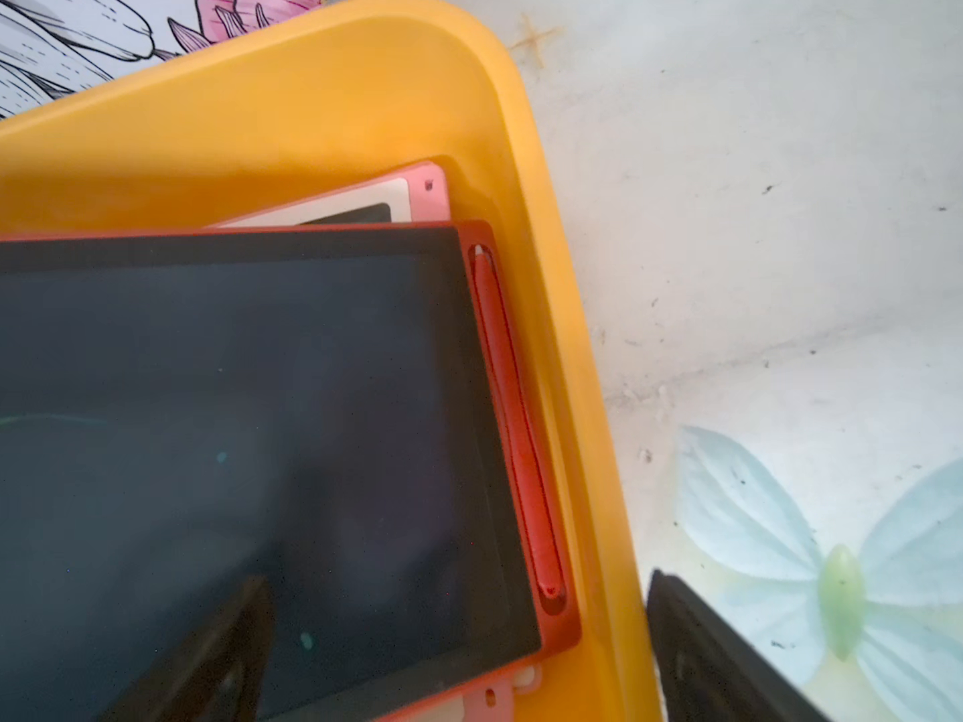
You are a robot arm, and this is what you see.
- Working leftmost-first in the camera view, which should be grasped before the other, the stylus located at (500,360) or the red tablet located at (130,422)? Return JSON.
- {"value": "the red tablet"}
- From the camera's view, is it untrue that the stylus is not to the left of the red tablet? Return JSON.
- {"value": "no"}
